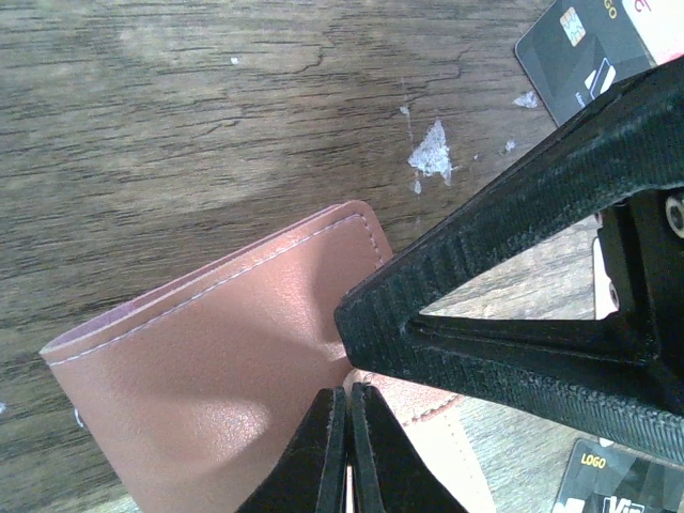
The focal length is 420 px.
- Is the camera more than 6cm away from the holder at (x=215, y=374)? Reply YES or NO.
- YES
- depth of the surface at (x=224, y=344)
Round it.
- 9cm
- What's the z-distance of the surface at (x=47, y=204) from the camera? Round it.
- 9cm
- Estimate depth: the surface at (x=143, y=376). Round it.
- 8cm
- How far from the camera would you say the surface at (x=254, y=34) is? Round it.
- 10cm
